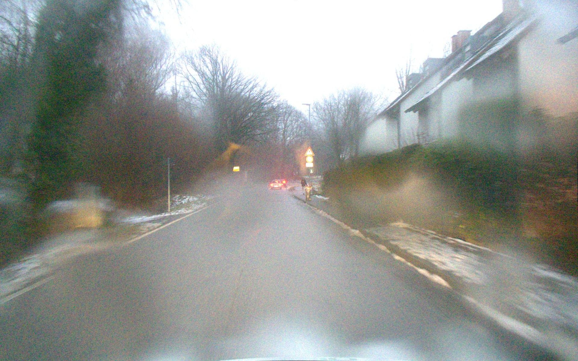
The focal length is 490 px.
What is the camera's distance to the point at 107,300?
633 cm

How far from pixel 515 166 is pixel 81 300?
23.8 ft

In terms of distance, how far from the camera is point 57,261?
29.3ft

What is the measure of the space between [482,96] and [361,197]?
6.67 metres

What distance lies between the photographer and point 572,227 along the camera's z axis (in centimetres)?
726

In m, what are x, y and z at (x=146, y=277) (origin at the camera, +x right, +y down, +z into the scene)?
(-2.36, 1.52, 7.78)

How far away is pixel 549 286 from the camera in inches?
253

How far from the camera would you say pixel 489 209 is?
31.4ft

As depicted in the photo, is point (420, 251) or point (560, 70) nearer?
point (420, 251)

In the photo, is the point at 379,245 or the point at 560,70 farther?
the point at 560,70

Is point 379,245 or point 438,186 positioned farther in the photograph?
point 438,186

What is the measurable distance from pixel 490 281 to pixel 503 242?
2.87m

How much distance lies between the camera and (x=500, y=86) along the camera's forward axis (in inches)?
629

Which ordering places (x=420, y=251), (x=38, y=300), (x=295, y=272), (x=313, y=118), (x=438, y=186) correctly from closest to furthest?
(x=38, y=300)
(x=295, y=272)
(x=420, y=251)
(x=438, y=186)
(x=313, y=118)

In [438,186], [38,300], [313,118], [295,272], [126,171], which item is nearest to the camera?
[38,300]

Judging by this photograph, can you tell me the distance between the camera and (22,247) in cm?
1276

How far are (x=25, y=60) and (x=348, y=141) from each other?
36.2m

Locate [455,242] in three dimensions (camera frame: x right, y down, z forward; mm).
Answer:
(3545, 1360, 10675)

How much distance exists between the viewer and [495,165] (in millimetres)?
9213

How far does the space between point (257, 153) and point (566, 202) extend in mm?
61413

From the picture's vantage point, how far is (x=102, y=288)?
22.9 ft

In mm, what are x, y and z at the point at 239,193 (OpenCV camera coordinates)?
(-7520, 2094, 67522)

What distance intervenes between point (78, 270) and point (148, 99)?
17.1m
